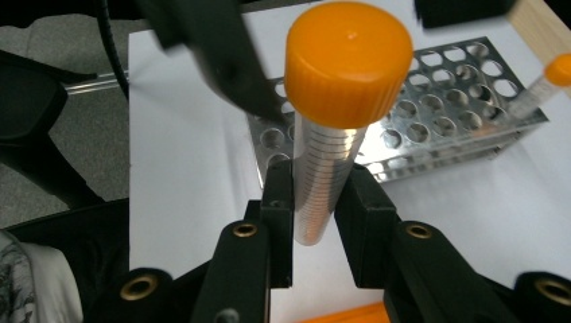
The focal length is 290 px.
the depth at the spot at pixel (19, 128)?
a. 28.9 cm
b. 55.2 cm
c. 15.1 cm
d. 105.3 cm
a
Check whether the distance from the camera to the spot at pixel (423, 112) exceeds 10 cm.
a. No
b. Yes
b
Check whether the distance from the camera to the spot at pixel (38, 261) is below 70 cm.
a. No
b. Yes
b
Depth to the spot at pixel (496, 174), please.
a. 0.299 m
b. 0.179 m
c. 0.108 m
a
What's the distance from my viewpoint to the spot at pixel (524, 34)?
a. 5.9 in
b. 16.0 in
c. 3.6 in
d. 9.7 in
b
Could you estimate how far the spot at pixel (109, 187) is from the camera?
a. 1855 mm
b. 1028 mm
b
